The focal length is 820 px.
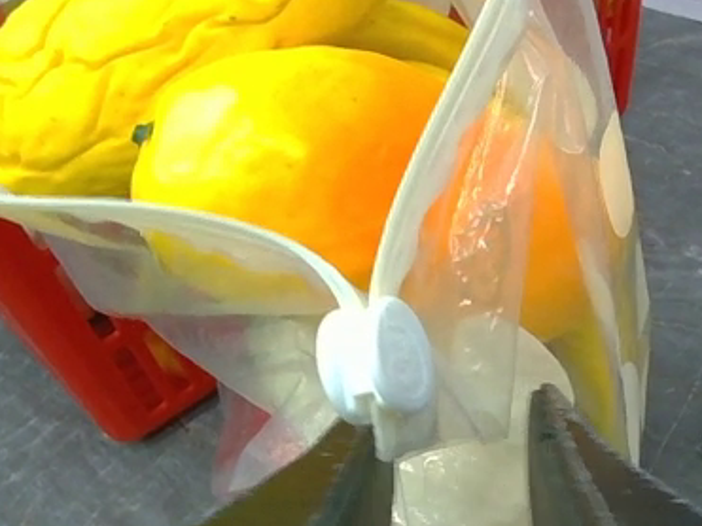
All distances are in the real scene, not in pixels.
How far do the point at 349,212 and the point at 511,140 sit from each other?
0.038m

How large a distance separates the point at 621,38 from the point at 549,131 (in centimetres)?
39.2

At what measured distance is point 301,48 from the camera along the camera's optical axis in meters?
0.173

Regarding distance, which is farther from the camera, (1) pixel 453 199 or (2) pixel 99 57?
(2) pixel 99 57

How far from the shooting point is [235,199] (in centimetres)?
15.4

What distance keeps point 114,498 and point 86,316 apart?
0.283ft

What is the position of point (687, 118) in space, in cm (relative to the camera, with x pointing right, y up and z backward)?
(22.7, 9.8, -52.8)

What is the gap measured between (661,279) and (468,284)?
314 millimetres

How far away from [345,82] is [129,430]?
0.854 ft

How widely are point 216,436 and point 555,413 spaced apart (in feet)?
0.940

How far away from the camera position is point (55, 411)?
42.5 cm

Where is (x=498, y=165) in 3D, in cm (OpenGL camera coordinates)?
(2.4, 1.5, -12.8)

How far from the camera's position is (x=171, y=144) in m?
0.162

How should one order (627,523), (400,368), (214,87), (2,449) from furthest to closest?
(2,449), (214,87), (400,368), (627,523)

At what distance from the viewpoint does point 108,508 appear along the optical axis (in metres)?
0.366

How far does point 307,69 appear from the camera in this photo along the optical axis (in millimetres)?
165

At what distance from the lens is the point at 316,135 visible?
0.157 m

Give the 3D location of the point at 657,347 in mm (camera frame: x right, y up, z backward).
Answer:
(144, -39, -367)

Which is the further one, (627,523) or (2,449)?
(2,449)

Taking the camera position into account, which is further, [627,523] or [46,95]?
[46,95]

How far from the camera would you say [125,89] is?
0.178 meters

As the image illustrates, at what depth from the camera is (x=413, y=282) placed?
117 millimetres

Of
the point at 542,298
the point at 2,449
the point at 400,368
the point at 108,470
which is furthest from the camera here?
the point at 2,449
